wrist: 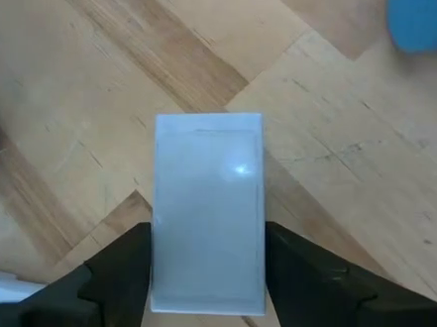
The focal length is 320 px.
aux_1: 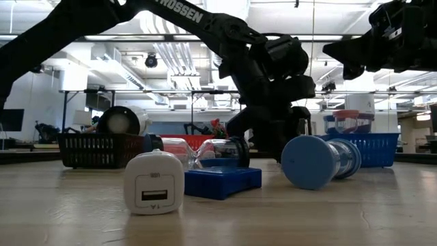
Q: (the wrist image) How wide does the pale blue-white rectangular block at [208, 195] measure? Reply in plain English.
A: The pale blue-white rectangular block at [208, 195] has a width of 3.3 cm.
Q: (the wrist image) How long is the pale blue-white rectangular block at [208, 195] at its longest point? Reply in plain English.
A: End to end, the pale blue-white rectangular block at [208, 195] spans about 5.8 cm.
